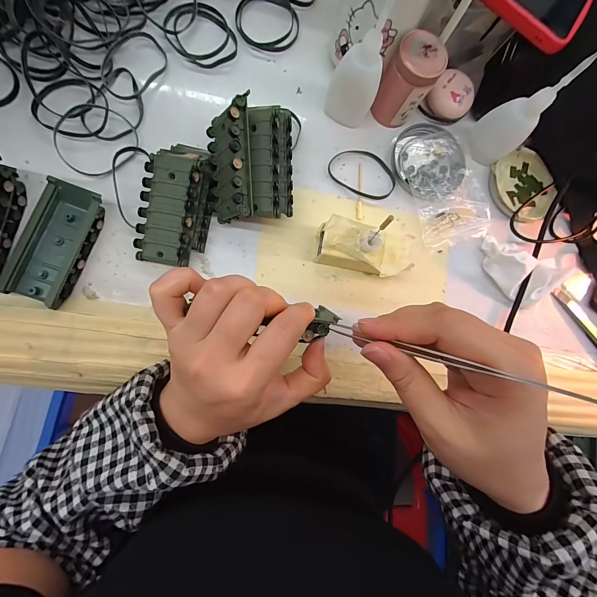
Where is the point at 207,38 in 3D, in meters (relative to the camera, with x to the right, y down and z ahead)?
(-0.089, -0.254, 0.285)

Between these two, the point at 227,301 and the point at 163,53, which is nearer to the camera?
the point at 227,301

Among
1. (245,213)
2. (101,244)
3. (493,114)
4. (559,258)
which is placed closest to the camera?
(245,213)

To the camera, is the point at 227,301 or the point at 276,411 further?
the point at 276,411

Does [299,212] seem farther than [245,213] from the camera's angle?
Yes

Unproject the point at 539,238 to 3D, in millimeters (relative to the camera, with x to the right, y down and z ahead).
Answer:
(258, -64, 313)

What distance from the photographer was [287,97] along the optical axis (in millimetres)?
296

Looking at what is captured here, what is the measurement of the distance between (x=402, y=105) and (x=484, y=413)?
0.912 feet

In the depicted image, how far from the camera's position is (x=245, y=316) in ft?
0.502

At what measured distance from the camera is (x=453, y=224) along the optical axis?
0.302m

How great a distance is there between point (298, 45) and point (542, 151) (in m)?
0.289

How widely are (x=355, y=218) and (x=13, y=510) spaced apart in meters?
0.367

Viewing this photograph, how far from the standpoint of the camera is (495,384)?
135mm

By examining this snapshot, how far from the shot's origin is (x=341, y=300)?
0.930 feet

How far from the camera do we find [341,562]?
0.361 metres

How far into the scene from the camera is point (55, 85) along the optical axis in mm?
260

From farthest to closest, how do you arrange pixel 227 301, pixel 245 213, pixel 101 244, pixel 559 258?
pixel 559 258 > pixel 101 244 > pixel 245 213 > pixel 227 301

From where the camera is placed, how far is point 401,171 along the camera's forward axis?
1.002 feet

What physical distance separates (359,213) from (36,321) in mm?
296

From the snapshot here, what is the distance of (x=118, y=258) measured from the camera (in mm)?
257

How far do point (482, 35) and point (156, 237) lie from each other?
360 mm

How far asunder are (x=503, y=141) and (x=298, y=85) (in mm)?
214

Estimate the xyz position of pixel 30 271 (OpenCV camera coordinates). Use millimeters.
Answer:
(-219, -22, 239)
